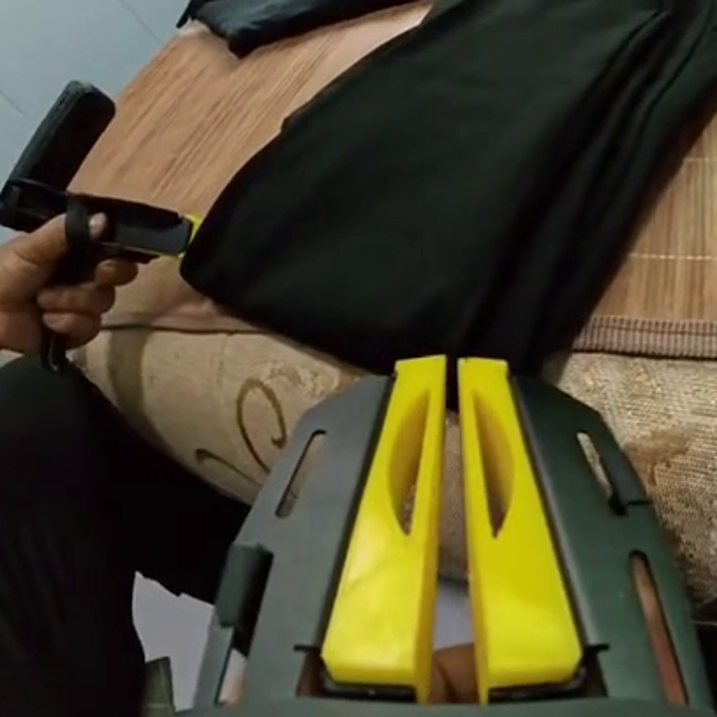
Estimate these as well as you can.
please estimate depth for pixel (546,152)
0.207 m
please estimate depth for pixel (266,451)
0.311 m
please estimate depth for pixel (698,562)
0.153 m
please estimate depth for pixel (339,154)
0.295 m
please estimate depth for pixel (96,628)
0.356 m
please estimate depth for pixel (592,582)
0.062 m
